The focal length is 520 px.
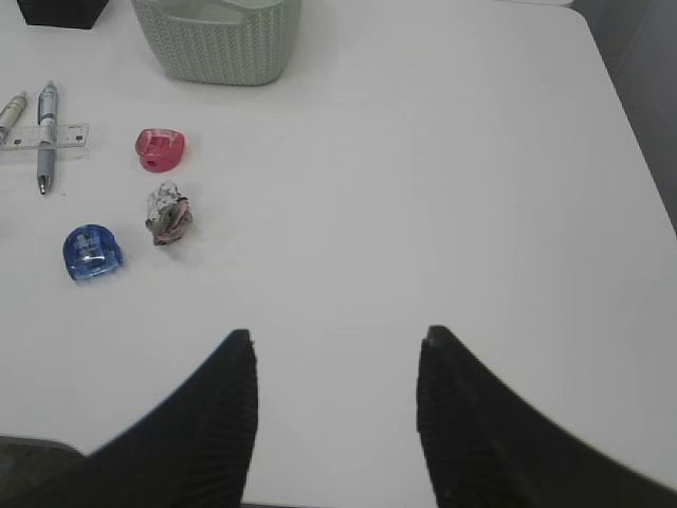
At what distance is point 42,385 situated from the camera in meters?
0.332

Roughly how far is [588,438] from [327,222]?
23.8 cm

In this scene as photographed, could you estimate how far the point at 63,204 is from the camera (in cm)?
42.1

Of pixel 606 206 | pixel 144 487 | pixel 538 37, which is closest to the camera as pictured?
pixel 144 487

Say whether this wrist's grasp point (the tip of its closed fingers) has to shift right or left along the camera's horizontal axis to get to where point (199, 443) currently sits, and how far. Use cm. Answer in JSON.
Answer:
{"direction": "left", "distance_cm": 1.9}

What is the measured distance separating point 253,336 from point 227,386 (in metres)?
0.278

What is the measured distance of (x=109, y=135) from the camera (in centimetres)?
47.2

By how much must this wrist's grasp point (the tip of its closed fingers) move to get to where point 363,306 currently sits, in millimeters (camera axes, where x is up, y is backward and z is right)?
(-27, -260, 17)

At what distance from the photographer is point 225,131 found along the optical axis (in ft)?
1.593

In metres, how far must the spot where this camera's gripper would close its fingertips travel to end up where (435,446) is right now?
0.031

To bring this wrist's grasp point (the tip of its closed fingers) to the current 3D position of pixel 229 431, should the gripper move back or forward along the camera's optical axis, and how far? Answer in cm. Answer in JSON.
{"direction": "back", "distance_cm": 3.0}

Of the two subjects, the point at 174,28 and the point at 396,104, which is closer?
the point at 174,28

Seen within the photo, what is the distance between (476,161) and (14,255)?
38.8 centimetres

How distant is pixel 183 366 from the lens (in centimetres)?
34.6

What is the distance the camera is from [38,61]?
53.2 cm

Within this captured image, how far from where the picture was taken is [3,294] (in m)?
0.369

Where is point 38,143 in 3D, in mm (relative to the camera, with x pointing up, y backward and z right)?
(79, -454, -262)

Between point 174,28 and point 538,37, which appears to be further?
point 538,37

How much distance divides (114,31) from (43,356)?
383 millimetres

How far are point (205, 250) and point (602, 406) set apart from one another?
0.988 feet

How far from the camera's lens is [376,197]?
44.7cm

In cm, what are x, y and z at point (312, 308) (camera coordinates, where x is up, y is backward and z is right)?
(-5.4, -37.7, -2.1)

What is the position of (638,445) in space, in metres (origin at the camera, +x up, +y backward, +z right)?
(-0.133, -0.332, 0.189)

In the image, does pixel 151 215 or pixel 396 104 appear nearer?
pixel 151 215

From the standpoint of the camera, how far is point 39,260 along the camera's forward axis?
0.388 m

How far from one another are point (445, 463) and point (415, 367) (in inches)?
10.39

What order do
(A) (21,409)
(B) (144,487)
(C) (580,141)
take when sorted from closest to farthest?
(B) (144,487)
(A) (21,409)
(C) (580,141)
